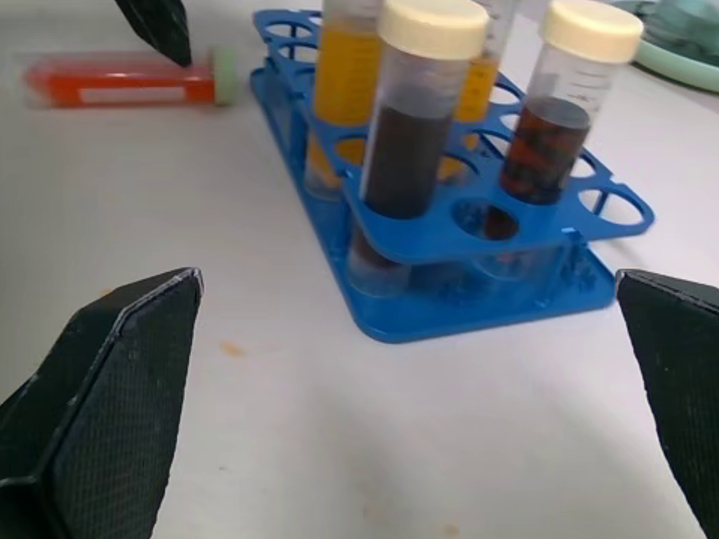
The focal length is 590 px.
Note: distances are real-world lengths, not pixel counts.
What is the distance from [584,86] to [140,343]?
7.57 inches

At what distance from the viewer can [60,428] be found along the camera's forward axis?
5.8 cm

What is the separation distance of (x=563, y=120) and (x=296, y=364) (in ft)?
0.44

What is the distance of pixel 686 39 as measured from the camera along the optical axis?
1.639 feet

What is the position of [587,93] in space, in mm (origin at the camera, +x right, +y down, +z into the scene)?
(84, -65, 215)

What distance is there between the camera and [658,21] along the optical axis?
497 millimetres

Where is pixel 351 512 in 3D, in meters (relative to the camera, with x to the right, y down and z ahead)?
(-0.002, 0.072, 0.177)

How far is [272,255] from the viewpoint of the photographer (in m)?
0.26

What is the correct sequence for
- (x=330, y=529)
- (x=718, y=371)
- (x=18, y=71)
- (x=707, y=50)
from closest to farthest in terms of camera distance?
(x=718, y=371) → (x=330, y=529) → (x=18, y=71) → (x=707, y=50)

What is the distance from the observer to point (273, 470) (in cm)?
18.3

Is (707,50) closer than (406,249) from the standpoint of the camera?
No

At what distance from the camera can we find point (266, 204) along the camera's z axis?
288 millimetres

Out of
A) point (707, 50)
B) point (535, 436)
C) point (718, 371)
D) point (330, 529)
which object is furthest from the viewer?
point (707, 50)

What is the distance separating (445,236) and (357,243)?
0.04 m

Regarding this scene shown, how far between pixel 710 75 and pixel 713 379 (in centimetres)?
52.5

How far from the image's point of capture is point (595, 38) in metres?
0.20

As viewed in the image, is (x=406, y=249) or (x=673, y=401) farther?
(x=406, y=249)

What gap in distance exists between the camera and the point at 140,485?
2.90 inches

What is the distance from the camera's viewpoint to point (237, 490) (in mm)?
176

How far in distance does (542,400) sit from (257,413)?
0.342ft

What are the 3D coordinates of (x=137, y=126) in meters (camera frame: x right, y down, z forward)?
(-0.122, -0.078, 0.321)

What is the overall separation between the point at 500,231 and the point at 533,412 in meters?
0.07
